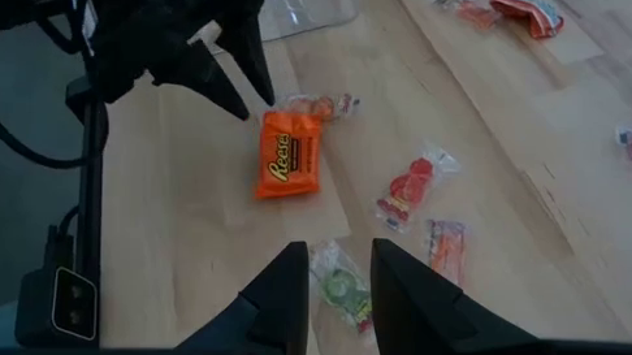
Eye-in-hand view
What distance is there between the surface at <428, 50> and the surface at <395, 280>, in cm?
38.5 centimetres.
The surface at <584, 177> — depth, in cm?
33.1 centimetres.
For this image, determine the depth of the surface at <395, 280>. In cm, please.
8.0 centimetres.
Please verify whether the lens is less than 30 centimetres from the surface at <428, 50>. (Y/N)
N.
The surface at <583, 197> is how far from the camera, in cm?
32.2 centimetres.
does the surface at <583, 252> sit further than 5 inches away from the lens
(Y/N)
Y.
